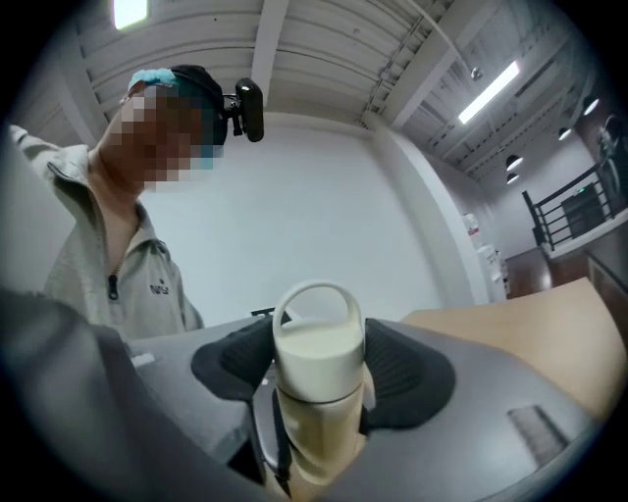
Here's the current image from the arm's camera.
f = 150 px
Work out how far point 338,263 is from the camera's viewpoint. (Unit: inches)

31.9 in

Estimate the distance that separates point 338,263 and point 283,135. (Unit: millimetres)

1110 mm

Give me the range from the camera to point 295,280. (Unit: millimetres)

709 mm

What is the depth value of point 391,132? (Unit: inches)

48.1 in

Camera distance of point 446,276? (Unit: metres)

0.980 m

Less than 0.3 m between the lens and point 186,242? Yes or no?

no

